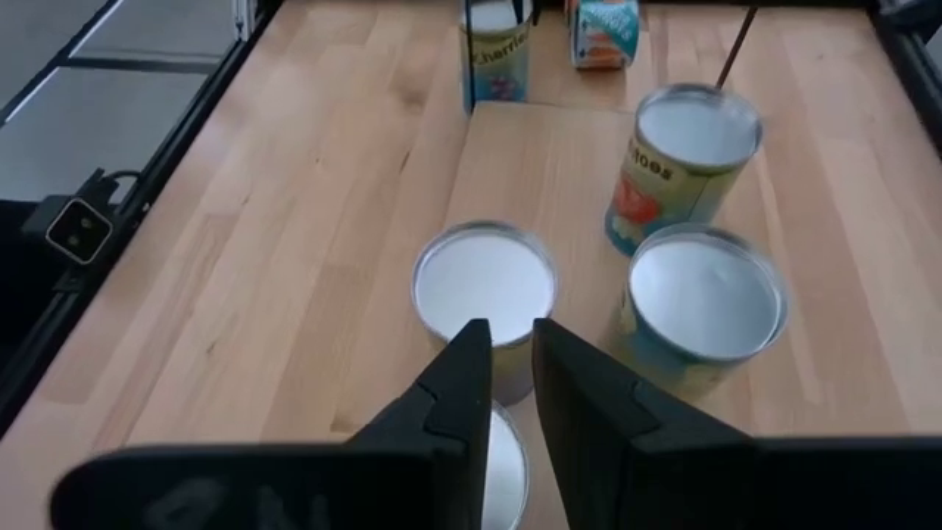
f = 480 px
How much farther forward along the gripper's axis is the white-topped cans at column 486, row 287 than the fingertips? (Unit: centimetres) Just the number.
11
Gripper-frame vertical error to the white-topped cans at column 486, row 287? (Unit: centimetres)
down 3
